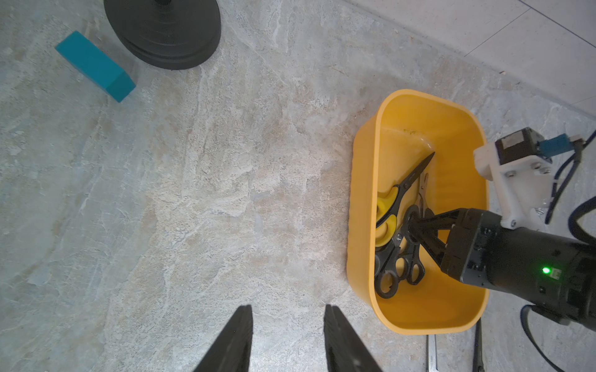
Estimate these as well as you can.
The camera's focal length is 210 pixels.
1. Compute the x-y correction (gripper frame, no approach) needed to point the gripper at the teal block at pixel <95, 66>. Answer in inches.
6.9 in to the left, 3.9 in up
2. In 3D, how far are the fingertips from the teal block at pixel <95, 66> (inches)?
10.0 in
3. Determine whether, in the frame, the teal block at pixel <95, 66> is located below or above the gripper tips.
above
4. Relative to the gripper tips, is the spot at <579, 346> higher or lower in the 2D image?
lower
